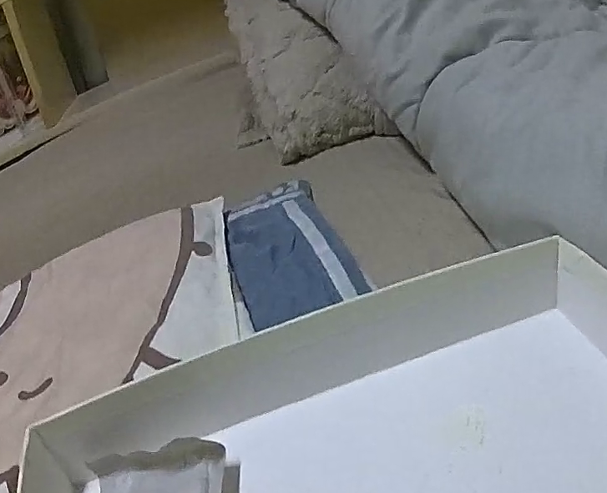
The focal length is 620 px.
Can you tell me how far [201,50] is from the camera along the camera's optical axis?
1.18 meters

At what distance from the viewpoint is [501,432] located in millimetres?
284

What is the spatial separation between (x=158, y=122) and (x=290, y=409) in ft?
2.25

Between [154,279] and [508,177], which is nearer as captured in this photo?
[508,177]

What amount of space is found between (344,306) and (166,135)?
619mm

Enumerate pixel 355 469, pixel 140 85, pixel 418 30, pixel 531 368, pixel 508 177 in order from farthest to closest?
pixel 140 85
pixel 418 30
pixel 508 177
pixel 531 368
pixel 355 469

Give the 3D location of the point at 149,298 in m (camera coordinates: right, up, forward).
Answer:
(-0.117, -0.035, 0.464)

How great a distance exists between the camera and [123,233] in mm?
563

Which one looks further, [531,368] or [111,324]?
[111,324]

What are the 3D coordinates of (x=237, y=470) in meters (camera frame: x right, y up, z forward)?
(-0.037, -0.112, 0.303)

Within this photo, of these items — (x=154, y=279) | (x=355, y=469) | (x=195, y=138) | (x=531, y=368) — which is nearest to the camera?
(x=355, y=469)

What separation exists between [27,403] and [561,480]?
0.37m

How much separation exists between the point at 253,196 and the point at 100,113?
20.99 inches

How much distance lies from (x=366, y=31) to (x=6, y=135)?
801mm

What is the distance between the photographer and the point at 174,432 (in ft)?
1.06

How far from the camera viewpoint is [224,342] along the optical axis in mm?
393

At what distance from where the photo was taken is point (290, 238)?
484 mm

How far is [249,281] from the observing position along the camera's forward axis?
17.58 inches

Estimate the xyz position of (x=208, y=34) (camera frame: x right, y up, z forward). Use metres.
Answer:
(-0.214, 0.449, 1.253)

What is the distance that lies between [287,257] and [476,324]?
16.7cm

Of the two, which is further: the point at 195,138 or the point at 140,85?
the point at 140,85

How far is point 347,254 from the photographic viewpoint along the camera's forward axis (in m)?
0.45

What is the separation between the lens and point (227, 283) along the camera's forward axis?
0.45 m
